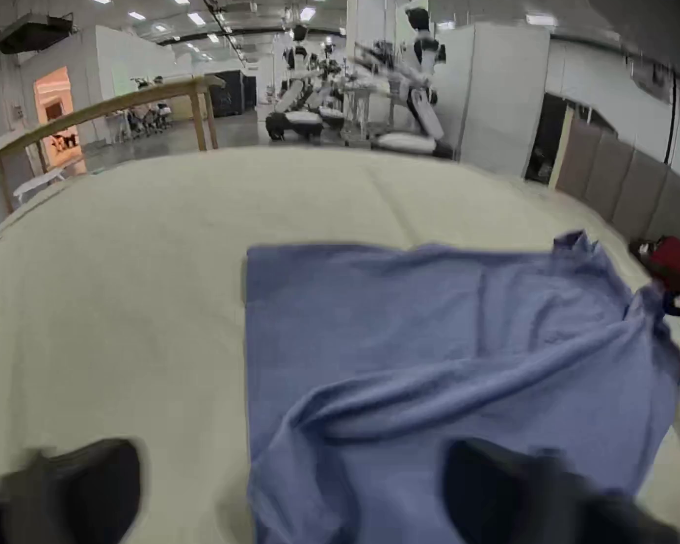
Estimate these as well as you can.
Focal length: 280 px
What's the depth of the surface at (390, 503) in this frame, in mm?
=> 101 mm
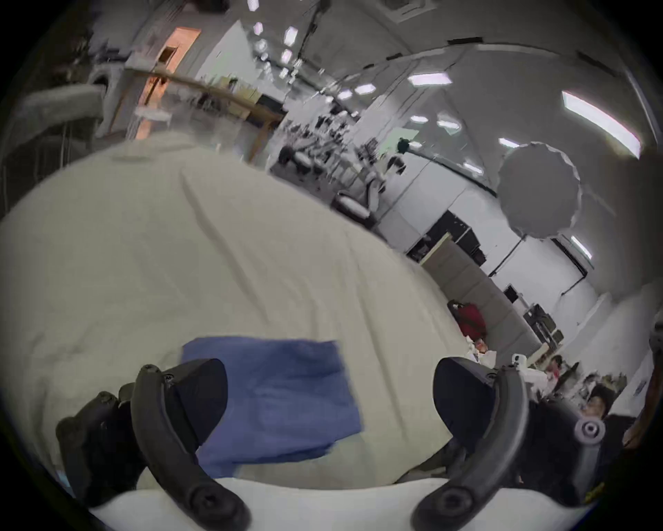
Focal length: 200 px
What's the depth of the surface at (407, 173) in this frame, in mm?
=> 3454 mm
